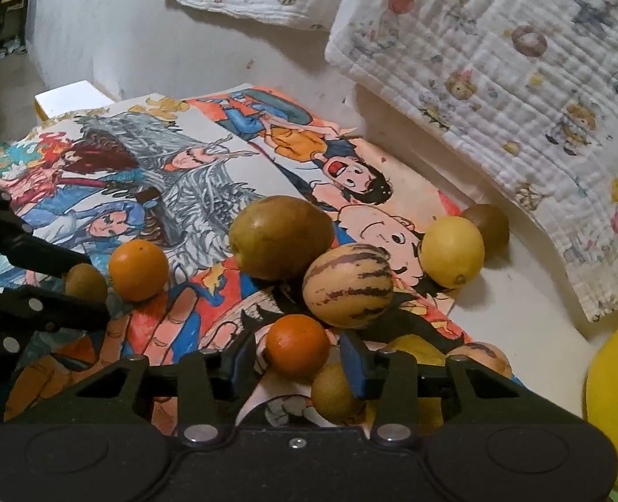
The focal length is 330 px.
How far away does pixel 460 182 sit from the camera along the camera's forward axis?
0.331m

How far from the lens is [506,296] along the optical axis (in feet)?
0.932

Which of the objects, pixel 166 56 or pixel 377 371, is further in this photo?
pixel 166 56

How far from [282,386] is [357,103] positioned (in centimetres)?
32.4

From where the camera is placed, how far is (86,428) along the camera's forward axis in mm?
46

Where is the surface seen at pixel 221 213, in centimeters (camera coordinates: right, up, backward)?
(-6.5, 2.8, -23.4)

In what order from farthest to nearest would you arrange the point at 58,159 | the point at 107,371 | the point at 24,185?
1. the point at 58,159
2. the point at 24,185
3. the point at 107,371

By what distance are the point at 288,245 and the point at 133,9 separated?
2.889ft

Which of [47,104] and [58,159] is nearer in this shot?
[58,159]

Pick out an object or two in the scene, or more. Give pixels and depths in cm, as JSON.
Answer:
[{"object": "small brown fruit", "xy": [334, 396], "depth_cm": 14.8}, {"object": "striped melon", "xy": [349, 286], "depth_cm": 16.8}, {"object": "small orange", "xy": [298, 345], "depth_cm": 15.8}, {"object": "lemon", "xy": [451, 252], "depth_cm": 23.5}]

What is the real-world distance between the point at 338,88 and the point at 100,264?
0.349m

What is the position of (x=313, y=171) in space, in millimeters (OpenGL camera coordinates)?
(5, 80, -324)

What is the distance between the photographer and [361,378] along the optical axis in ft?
0.312

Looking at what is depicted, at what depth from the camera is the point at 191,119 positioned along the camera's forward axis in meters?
0.316

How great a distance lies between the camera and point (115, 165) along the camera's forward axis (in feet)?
0.752

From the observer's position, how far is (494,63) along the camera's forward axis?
0.785 ft

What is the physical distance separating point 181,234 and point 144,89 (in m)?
0.691

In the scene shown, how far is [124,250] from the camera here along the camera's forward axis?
0.508 feet
